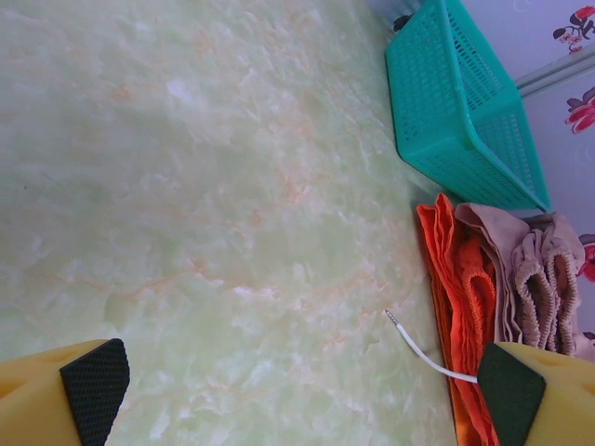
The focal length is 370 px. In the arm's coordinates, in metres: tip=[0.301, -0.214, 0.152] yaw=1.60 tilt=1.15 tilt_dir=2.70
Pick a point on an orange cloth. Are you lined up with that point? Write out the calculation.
Orange cloth: at (463, 271)
Where the gripper would land if lowered straight down: (109, 360)
Gap right in the image ≈ 0.346 m
Gap up in the image ≈ 0.115 m
Image right, in the arm's axes = (cos(yaw), sin(yaw)) = (cos(1.60), sin(1.60)) = (-0.029, 1.000)
Image up, in the arm's axes = (-sin(yaw), cos(yaw)) = (-1.000, -0.029)
Move = gap right * image right + gap up * image up = 0.346 * (-0.029, 1.000) + 0.115 * (-1.000, -0.029) = (-0.125, 0.343) m
Goal = tip + move = (0.301, -0.214) + (-0.125, 0.343) = (0.176, 0.129) m
Distance to move = sqrt((-0.125)^2 + 0.343^2) = 0.365 m
Lined up (within 0.02 m)? 0.365 >= 0.02, so no
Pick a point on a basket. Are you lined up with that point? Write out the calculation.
Basket: at (461, 125)
Where the gripper would land if lowered straight down: (109, 360)
Gap right in the image ≈ 0.272 m
Gap up in the image ≈ 0.250 m
Image right, in the arm's axes = (cos(yaw), sin(yaw)) = (cos(1.60), sin(1.60)) = (-0.029, 1.000)
Image up, in the arm's axes = (-sin(yaw), cos(yaw)) = (-1.000, -0.029)
Move = gap right * image right + gap up * image up = 0.272 * (-0.029, 1.000) + 0.250 * (-1.000, -0.029) = (-0.258, 0.265) m
Goal = tip + move = (0.301, -0.214) + (-0.258, 0.265) = (0.043, 0.051) m
Distance to move = sqrt((-0.258)^2 + 0.265^2) = 0.370 m
Lined up (within 0.02 m)? 0.370 >= 0.02, so no
